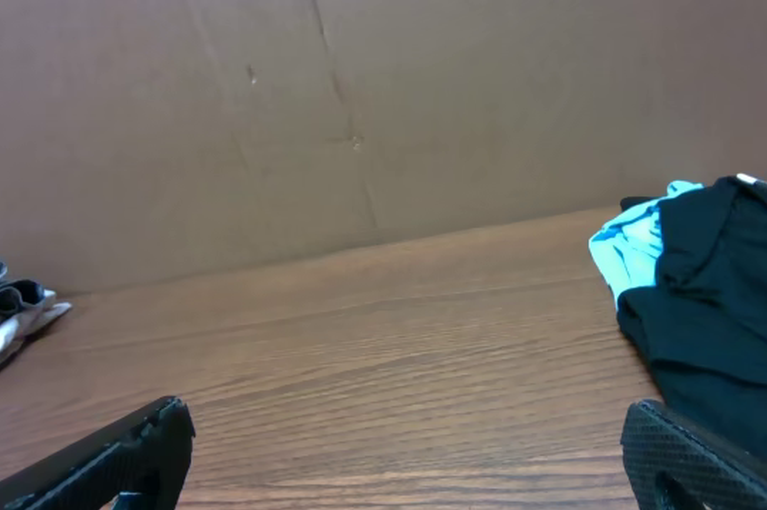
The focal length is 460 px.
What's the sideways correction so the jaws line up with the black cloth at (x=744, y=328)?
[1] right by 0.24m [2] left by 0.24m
1
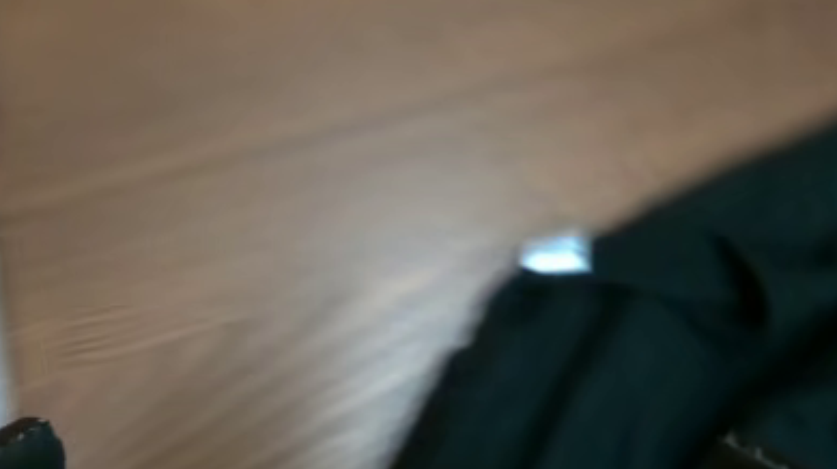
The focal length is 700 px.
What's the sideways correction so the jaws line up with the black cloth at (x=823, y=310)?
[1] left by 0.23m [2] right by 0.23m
2
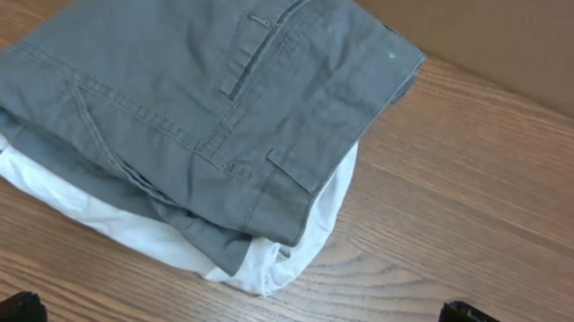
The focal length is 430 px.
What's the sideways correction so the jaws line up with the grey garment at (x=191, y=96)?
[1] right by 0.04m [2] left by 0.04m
2
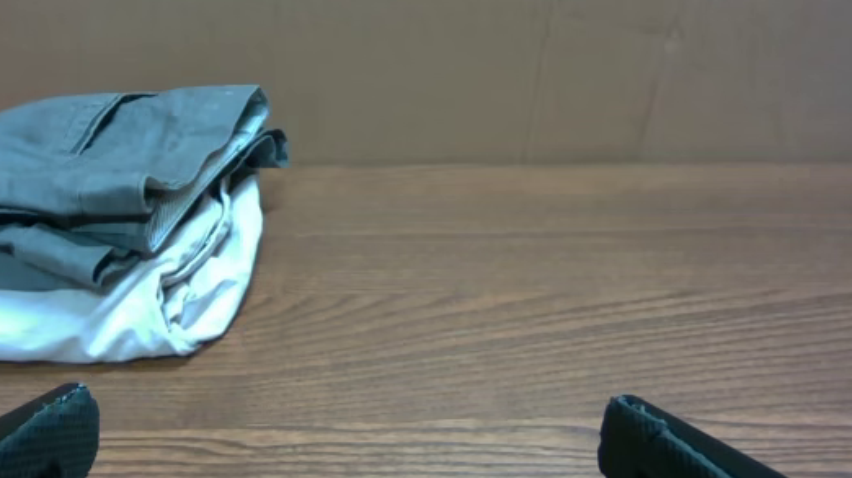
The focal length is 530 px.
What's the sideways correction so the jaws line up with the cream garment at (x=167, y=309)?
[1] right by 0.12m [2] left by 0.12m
2
